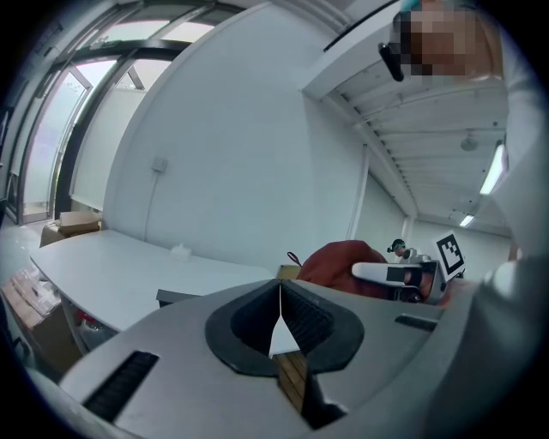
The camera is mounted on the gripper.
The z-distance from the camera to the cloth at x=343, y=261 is 16.6 cm.
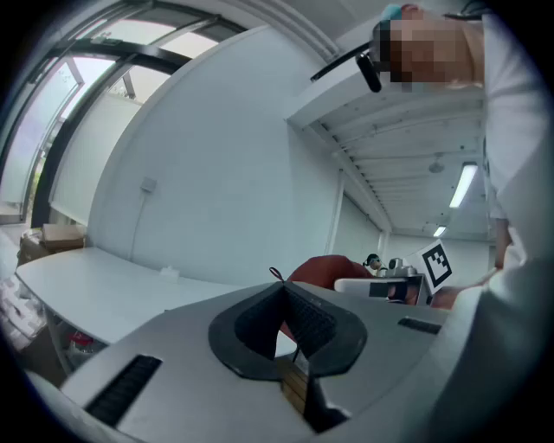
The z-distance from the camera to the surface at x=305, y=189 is 139.3 cm.
